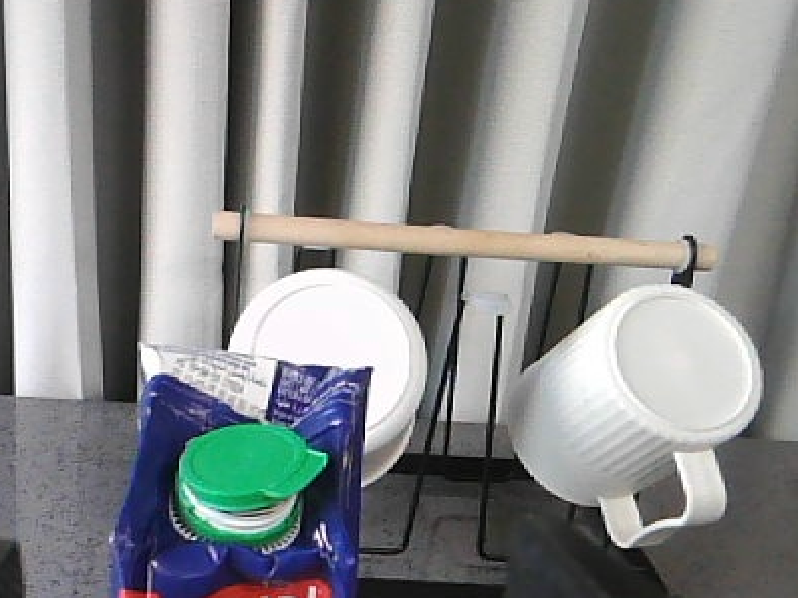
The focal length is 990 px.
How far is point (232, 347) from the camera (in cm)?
42.7
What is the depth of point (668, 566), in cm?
55.8
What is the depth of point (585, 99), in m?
0.611
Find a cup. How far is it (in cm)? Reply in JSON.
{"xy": [635, 399], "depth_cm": 41.7}
